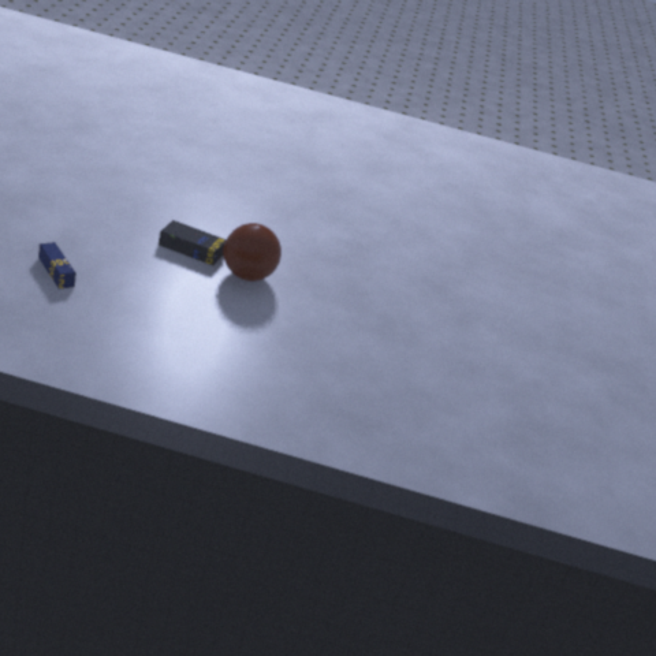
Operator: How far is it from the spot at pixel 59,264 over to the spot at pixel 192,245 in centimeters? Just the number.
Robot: 14.0
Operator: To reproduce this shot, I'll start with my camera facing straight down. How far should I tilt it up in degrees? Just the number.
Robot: 57
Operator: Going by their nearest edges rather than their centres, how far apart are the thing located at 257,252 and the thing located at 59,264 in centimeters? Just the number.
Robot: 14.5
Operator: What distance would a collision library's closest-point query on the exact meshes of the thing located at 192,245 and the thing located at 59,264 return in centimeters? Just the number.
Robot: 10.7
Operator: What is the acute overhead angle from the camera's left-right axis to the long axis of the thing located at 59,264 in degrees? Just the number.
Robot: 58
